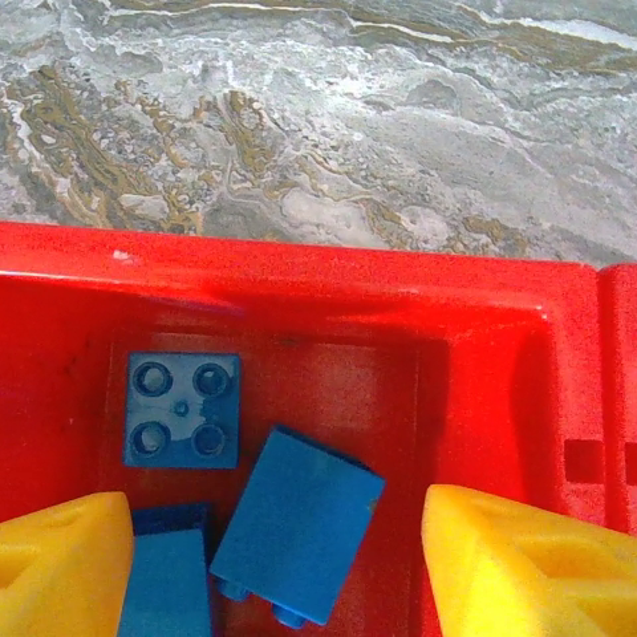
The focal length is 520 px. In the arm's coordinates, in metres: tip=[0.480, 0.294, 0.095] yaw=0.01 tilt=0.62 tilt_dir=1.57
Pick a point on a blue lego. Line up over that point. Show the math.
Blue lego: at (295, 531)
Where the gripper would land: (277, 487)
Offset right in the picture ≈ 0.005 m
Offset up in the picture ≈ -0.011 m
Picture right, in the arm's axes = (cos(yaw), sin(yaw)) = (cos(0.01), sin(0.01)) = (1.000, 0.010)
Picture up, in the arm's axes = (-sin(yaw), cos(yaw)) = (-0.010, 1.000)
Move = offset right × picture right + offset up × picture up = 0.005 × (1.000, 0.010) + (-0.011) × (-0.010, 1.000) = (0.005, -0.011) m
Target = tip + move = (0.480, 0.294) + (0.005, -0.011) = (0.485, 0.283) m
Length of the move = √(0.005² + (-0.011)²) = 0.012 m
Lined up before the move (within 0.02 m)? 0.012 < 0.02, so yes
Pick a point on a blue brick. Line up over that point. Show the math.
Blue brick: at (166, 603)
Where the gripper would land: (277, 487)
Offset right in the picture ≈ -0.027 m
Offset up in the picture ≈ -0.027 m
Picture right, in the arm's axes = (cos(yaw), sin(yaw)) = (cos(0.01), sin(0.01)) = (1.000, 0.010)
Picture up, in the arm's axes = (-sin(yaw), cos(yaw)) = (-0.010, 1.000)
Move = offset right × picture right + offset up × picture up = -0.027 × (1.000, 0.010) + (-0.027) × (-0.010, 1.000) = (-0.027, -0.027) m
Target = tip + move = (0.480, 0.294) + (-0.027, -0.027) = (0.453, 0.267) m
Length of the move = √((-0.027)² + (-0.027)²) = 0.038 m
Lined up before the move (within 0.02 m)? 0.038 ≥ 0.02, so no
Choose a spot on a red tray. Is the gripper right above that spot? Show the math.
Red tray: at (439, 368)
Where the gripper would land: (277, 487)
Offset right in the picture ≈ 0.046 m
Offset up in the picture ≈ 0.030 m
Picture right, in the arm's axes = (cos(yaw), sin(yaw)) = (cos(0.01), sin(0.01)) = (1.000, 0.010)
Picture up, in the arm's axes = (-sin(yaw), cos(yaw)) = (-0.010, 1.000)
Move = offset right × picture right + offset up × picture up = 0.046 × (1.000, 0.010) + 0.030 × (-0.010, 1.000) = (0.046, 0.030) m
Target = tip + move = (0.480, 0.294) + (0.046, 0.030) = (0.526, 0.324) m
Length of the move = √(0.046² + 0.030²) = 0.055 m
Lined up (within 0.02 m)? 0.055 ≥ 0.02, so no
